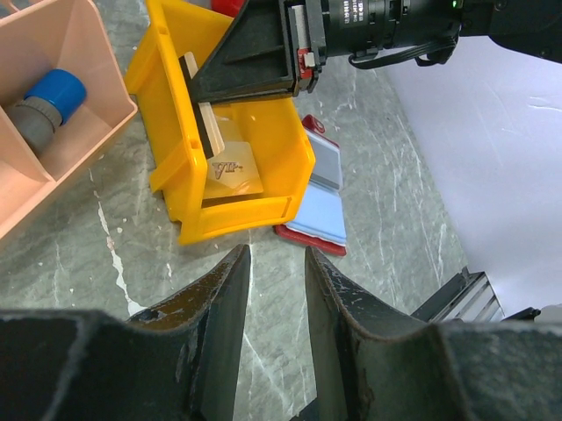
Find out if pixel (500, 303) is farther than 0.48 meters from the camera
(yes/no) Answer: Yes.
Give me the depth of pixel (273, 109). Measure in m. Answer: 0.313
Pixel (462, 130) or pixel (35, 179), which one's closer? Answer: pixel (35, 179)
I need to know which is nearer the camera, pixel (34, 113) or pixel (159, 184). Answer: pixel (34, 113)
Estimate depth: pixel (437, 26). Measure in m. Answer: 0.242
Now find how far pixel (35, 179) is from pixel (437, 26). Measure in m. Answer: 0.283
